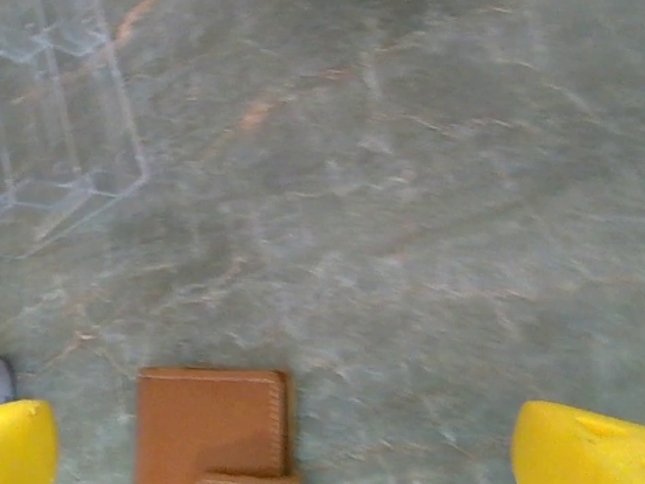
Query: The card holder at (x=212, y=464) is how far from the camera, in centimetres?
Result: 22.5 centimetres
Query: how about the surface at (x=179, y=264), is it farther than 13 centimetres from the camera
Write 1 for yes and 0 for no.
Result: 1
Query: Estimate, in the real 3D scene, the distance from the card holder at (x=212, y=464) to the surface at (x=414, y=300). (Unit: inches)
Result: 4.3 inches
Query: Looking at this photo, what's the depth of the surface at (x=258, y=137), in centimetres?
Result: 26.1 centimetres
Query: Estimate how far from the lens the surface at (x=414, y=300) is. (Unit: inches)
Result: 8.8 inches
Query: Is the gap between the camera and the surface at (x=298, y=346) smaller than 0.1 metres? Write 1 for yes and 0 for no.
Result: 0
